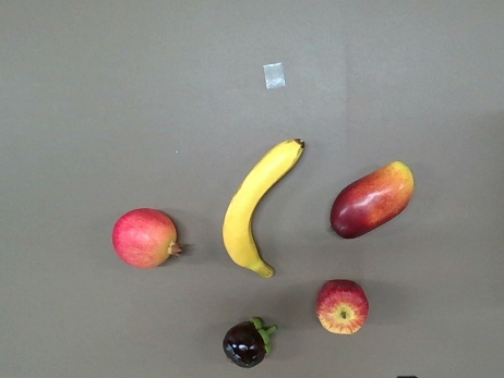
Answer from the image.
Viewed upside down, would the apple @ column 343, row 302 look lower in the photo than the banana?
no

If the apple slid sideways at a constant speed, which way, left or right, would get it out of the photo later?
left

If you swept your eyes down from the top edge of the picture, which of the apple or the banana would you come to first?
the banana

